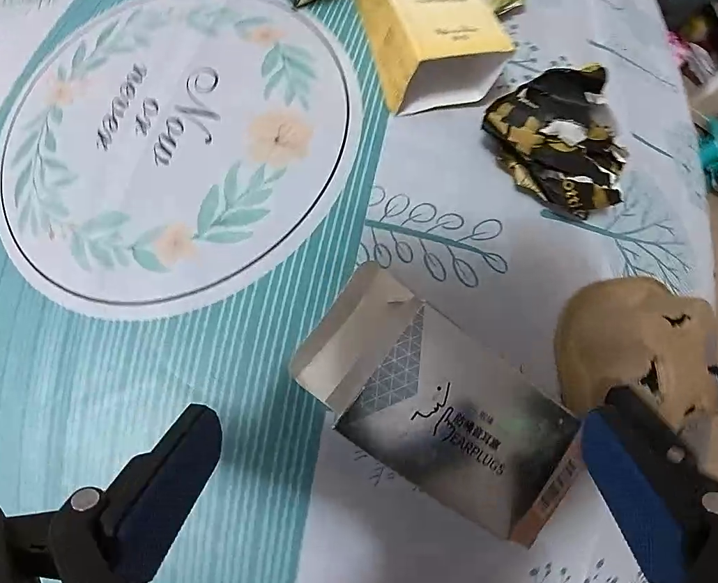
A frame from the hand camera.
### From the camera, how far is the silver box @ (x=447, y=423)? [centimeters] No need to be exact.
15 cm.

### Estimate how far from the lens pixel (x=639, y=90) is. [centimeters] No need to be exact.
Roughly 24 cm from the viewpoint.

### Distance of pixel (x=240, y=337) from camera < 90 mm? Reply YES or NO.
NO

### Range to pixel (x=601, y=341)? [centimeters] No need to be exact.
It's 17 cm away.

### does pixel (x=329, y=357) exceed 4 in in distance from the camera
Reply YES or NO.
YES

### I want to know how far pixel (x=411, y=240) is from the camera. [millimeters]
It's 185 mm away.

